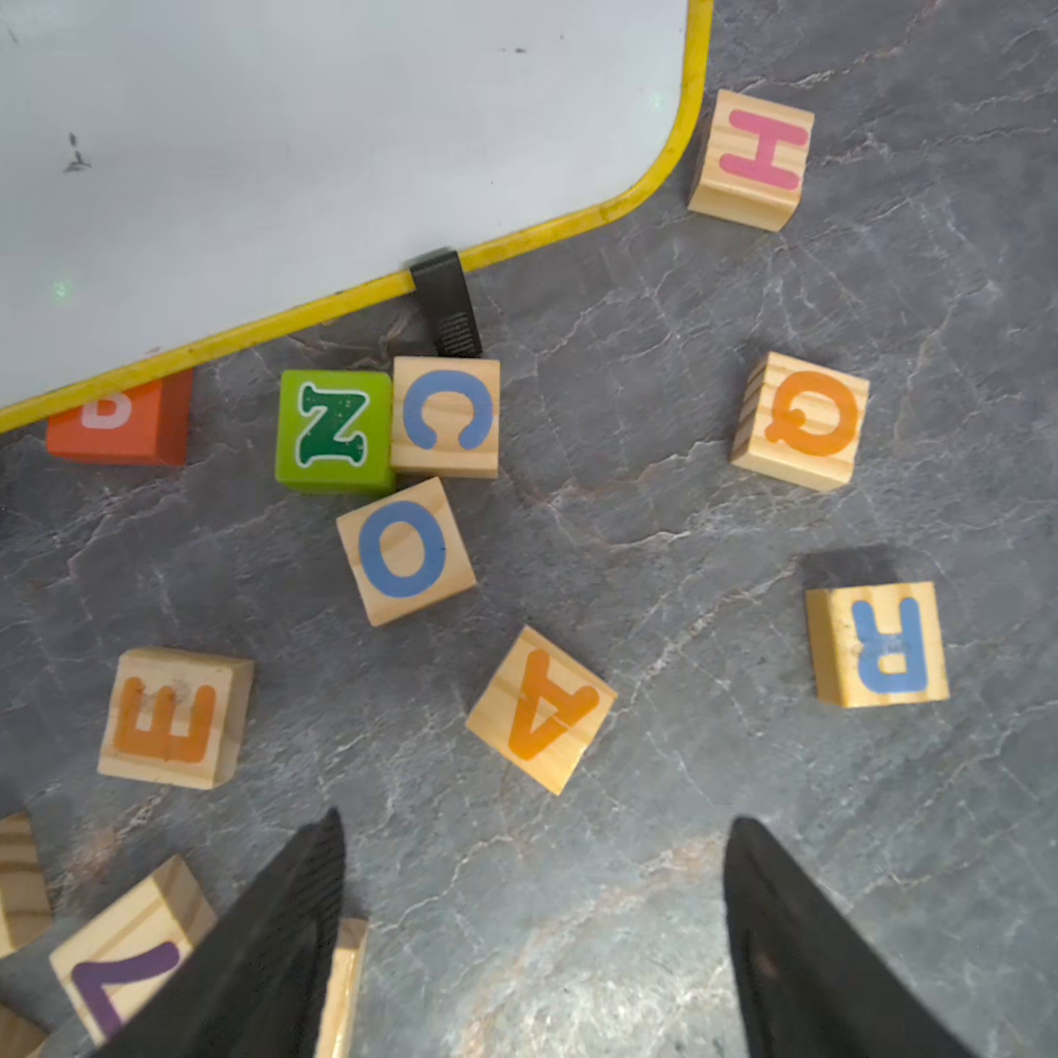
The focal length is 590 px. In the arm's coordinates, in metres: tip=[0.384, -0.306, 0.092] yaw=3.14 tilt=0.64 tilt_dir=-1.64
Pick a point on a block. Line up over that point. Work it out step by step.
Block: at (539, 711)
Going straight down, the gripper lands at: (504, 760)
Gap right in the picture ≈ 0.009 m
Gap up in the picture ≈ 0.015 m
Picture right, in the arm's axes = (cos(yaw), sin(yaw)) = (cos(3.14), sin(3.14)) = (-1.000, 0.002)
Picture up, in the arm's axes = (-sin(yaw), cos(yaw)) = (-0.002, -1.000)
Move = gap right × picture right + gap up × picture up = 0.009 × (-1.000, 0.002) + 0.015 × (-0.002, -1.000) = (-0.009, -0.015) m
Target = tip + move = (0.384, -0.306) + (-0.009, -0.015) = (0.375, -0.321) m
Distance to move = √((-0.009)² + (-0.015)²) = 0.017 m
Already lined up (within 0.02 m)? 0.017 < 0.02, so yes
